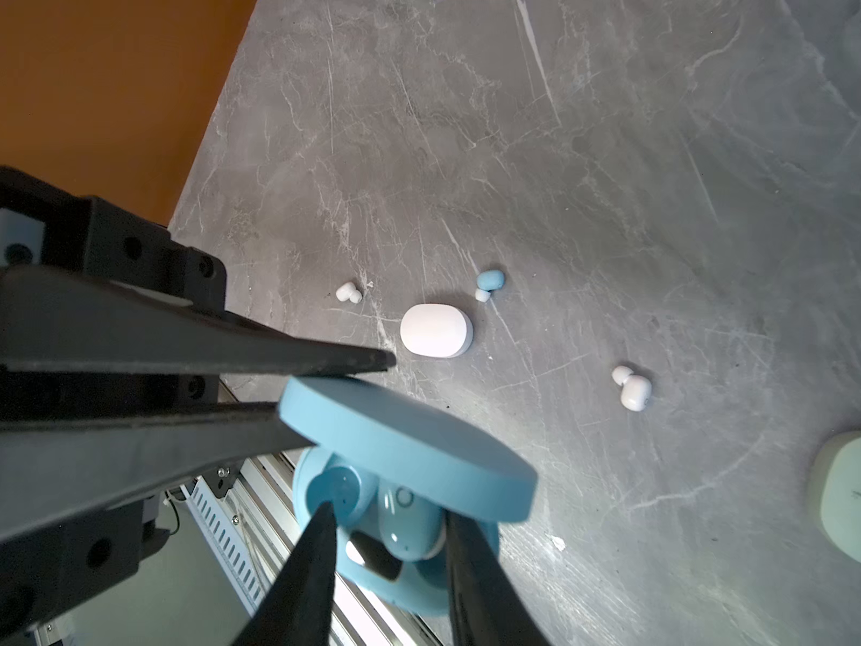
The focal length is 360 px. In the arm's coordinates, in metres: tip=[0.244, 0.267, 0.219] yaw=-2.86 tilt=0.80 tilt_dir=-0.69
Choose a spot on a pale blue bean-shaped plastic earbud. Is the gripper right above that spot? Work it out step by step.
Pale blue bean-shaped plastic earbud: at (411, 528)
Going straight down, the gripper lands at: (394, 522)
Offset right in the image ≈ 0.009 m
Offset up in the image ≈ 0.004 m
Image right, in the arm's axes = (cos(yaw), sin(yaw)) = (cos(-2.86), sin(-2.86)) = (-0.961, -0.278)
Image up, in the arm's axes = (-sin(yaw), cos(yaw)) = (0.278, -0.961)
Move = offset right × image right + offset up × image up = 0.009 × (-0.961, -0.278) + 0.004 × (0.278, -0.961) = (-0.008, -0.006) m
Goal = tip + move = (0.244, 0.267) + (-0.008, -0.006) = (0.236, 0.261) m
Distance to move = √((-0.008)² + (-0.006)²) = 0.010 m
Lined up (within 0.02 m)? 0.010 < 0.02, so yes
